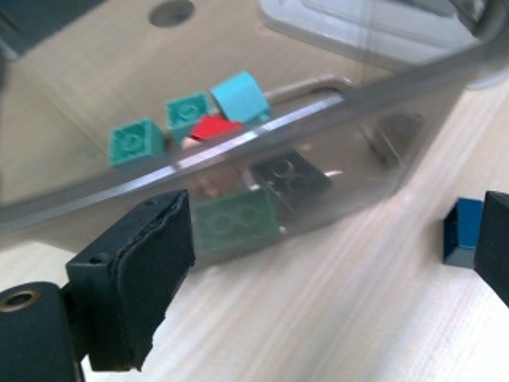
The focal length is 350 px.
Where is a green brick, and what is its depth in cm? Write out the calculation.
Pixel: (135, 139)
Edge pixels: (111, 148), (161, 133)
Size in pixels = sqrt((161 - 111)**2 + (148 - 133)**2) = 52 px
Actual size ~ 3.6 cm
Depth = focal length * actual size / size in pixels = 350 * 3.6 / 52 = 24.2 cm
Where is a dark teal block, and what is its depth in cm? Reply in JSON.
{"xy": [237, 226], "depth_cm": 18.6}
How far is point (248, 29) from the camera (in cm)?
33.9
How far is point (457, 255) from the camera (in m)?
0.201
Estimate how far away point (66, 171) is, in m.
0.193
